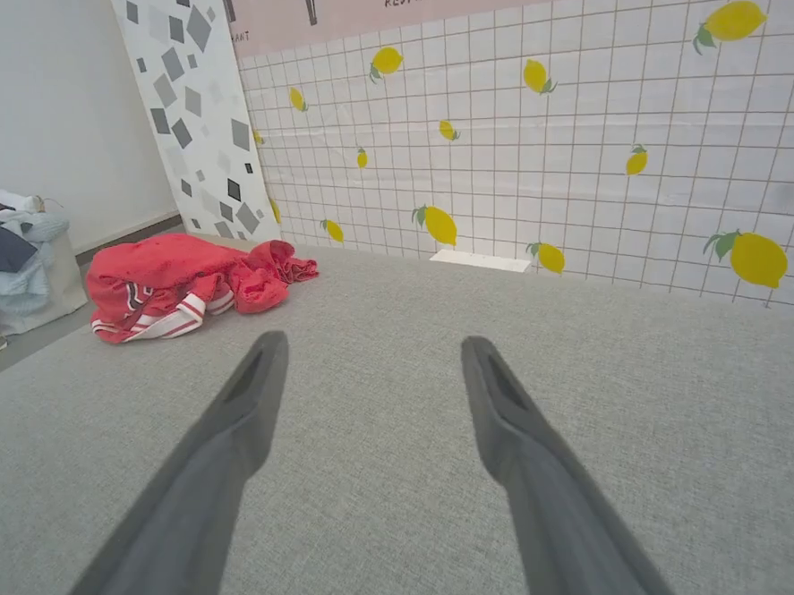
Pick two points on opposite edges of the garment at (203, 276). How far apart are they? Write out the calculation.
Physical size ≈ 19.3 cm
Endpoints: (95, 302), (291, 256)
Apparent size = √((291 - 95)² + (302 - 256)²) = 201 px
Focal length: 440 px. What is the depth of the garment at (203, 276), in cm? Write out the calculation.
Depth = focal length · physical size / apparent size = 440 · 19.3 / 201 = 42.2 cm
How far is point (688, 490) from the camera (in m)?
0.209
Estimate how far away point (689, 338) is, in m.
0.313
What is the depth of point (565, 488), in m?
0.069
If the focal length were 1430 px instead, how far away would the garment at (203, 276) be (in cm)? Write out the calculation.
Depth = focal length · physical size / apparent size = 1430 · 19.3 / 201 = 137.3 cm
